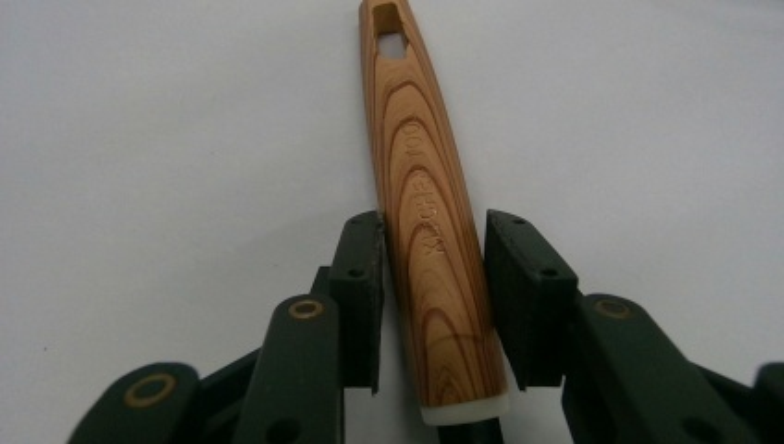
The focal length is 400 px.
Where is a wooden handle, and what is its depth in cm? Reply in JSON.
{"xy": [453, 348], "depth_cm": 8.2}
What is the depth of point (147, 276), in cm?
10.9
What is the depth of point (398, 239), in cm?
8.9
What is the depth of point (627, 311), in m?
0.066
